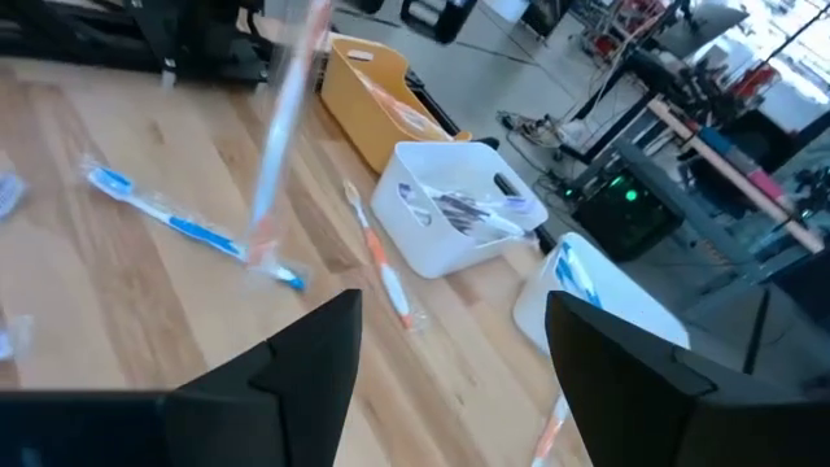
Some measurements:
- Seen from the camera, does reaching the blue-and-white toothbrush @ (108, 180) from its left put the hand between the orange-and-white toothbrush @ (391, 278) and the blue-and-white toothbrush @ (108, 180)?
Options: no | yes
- no
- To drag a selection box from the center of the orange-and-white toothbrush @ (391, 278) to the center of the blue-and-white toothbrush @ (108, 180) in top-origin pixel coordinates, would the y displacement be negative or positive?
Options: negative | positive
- negative
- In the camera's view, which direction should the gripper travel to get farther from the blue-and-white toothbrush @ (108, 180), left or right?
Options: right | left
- right
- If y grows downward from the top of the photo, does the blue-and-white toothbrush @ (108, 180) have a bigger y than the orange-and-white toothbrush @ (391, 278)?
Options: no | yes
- no
